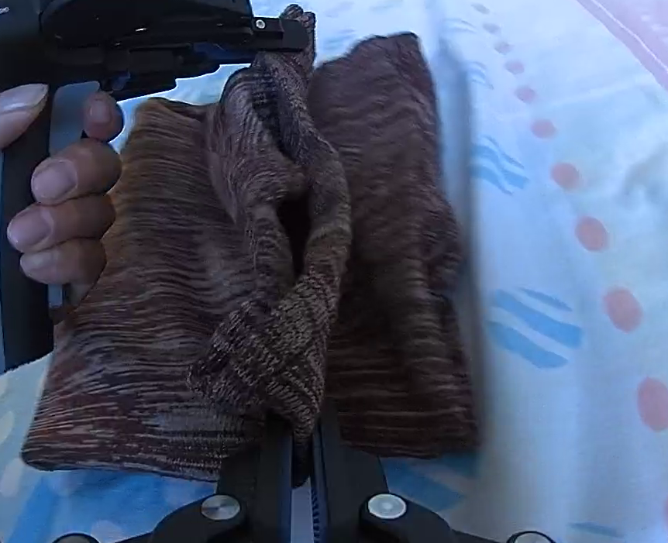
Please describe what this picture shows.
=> A brown, streaked knit item lies on a light patterned fabric surface, with black gripper jaws at the bottom edge and a hand holding another black device at the upper left.
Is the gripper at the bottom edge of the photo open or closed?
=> The gripper is nearly closed, with its jaws close together on the fabric.
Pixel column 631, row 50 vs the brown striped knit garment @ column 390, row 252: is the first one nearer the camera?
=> No
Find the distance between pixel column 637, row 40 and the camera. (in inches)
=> 7.4
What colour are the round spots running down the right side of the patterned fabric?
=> The round spots are pink.
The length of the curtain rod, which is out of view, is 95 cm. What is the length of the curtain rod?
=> The curtain rod is 95 cm long.
